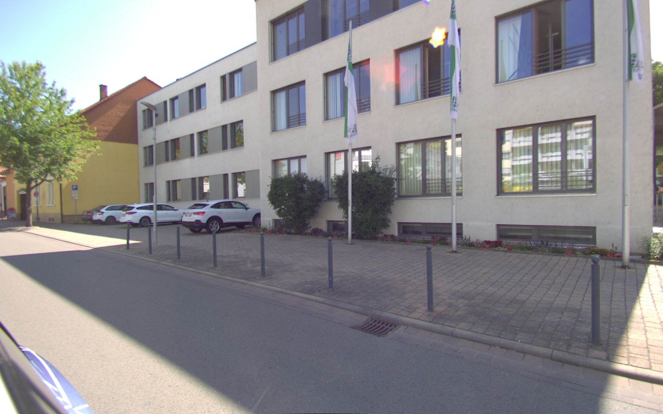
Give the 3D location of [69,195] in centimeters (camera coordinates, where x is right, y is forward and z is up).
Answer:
(-2117, 2841, 80)

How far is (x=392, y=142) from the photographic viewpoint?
12378 millimetres

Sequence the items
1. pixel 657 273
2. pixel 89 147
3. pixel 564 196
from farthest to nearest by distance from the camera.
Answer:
pixel 89 147 → pixel 564 196 → pixel 657 273

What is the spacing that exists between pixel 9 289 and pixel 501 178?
12.0 meters

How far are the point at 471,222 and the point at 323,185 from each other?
19.1 feet

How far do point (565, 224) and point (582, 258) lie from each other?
186 centimetres

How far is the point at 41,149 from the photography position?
2307 cm

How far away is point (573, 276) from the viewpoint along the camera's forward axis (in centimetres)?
627

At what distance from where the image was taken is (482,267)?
23.7ft

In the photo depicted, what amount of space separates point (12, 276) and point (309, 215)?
8595mm

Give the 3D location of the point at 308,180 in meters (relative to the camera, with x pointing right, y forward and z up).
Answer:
(-0.74, 14.33, 1.01)

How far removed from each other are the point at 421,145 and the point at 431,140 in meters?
0.52

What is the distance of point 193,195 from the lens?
87.3 ft

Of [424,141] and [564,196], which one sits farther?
[424,141]

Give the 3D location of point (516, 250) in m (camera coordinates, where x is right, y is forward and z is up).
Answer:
(4.77, 8.64, -1.09)

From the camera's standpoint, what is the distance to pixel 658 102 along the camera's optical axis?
800cm

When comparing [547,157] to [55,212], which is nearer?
[547,157]

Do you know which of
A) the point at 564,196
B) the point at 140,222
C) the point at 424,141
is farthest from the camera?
the point at 140,222

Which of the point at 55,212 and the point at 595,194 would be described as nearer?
the point at 595,194

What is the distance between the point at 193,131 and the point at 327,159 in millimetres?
15574

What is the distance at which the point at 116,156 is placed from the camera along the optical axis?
31066 millimetres

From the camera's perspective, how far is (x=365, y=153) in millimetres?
13720

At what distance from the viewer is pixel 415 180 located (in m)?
12.6
